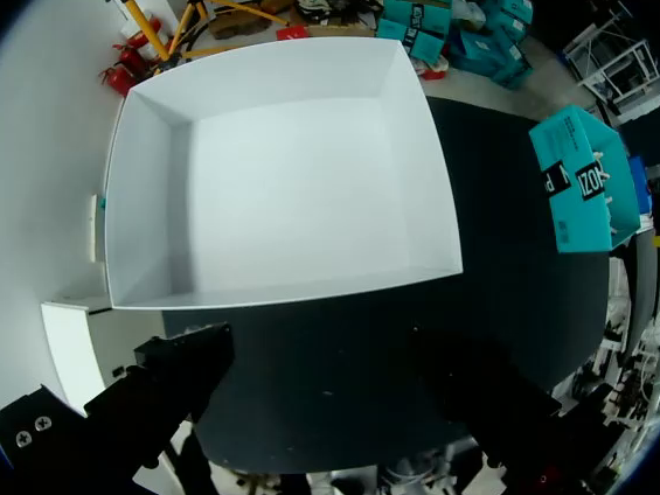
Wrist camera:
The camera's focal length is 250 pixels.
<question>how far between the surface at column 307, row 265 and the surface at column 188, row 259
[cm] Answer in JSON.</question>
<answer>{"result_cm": 18.5}</answer>
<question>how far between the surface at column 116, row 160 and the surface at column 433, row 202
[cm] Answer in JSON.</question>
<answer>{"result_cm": 39.6}</answer>
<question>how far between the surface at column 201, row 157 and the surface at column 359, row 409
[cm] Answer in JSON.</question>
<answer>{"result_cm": 48.3}</answer>
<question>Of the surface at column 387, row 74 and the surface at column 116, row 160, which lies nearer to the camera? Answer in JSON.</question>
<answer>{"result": "surface at column 116, row 160"}</answer>
